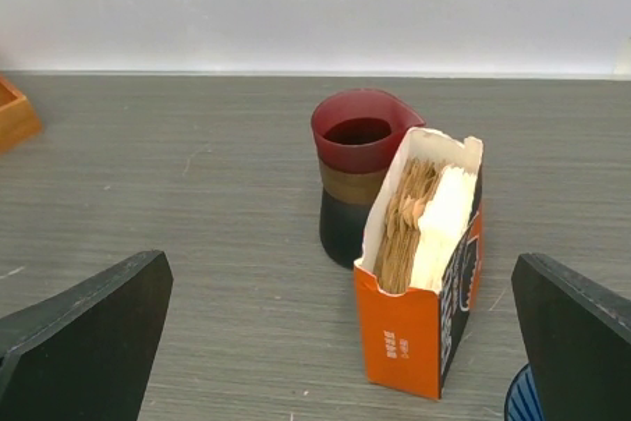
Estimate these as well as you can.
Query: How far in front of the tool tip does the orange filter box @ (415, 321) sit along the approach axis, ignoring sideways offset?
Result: About 86 mm
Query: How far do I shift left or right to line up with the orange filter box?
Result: Right 42 mm
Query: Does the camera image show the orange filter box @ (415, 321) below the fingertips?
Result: Yes
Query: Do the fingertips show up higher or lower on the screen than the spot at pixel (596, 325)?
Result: Higher
